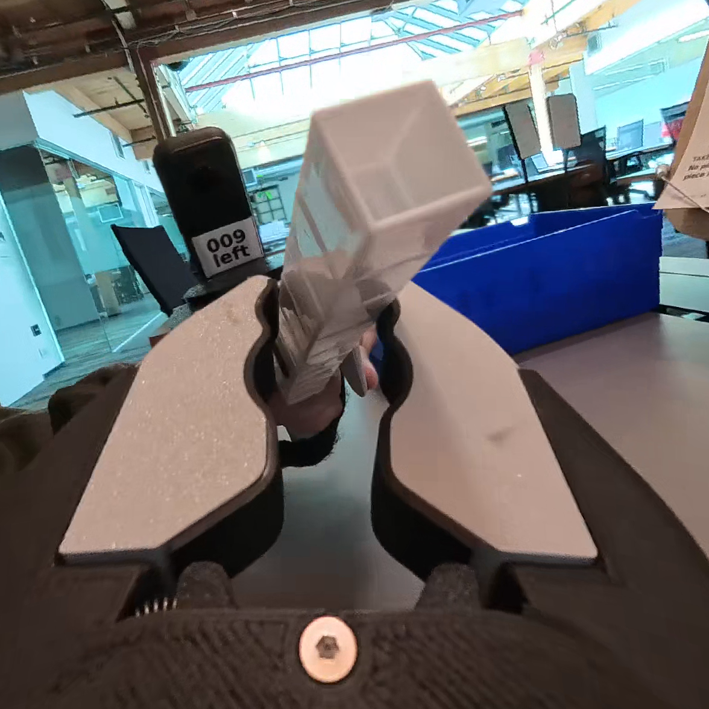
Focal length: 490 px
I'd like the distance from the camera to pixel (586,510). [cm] Around 7 cm.
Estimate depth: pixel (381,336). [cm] Pixel (381,336) sits about 13 cm away.
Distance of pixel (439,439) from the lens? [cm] That's 8 cm.
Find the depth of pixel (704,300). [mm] Close to 486 mm.
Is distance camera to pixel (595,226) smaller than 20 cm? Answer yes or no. no
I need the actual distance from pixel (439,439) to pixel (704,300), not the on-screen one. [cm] That's roughly 52 cm.
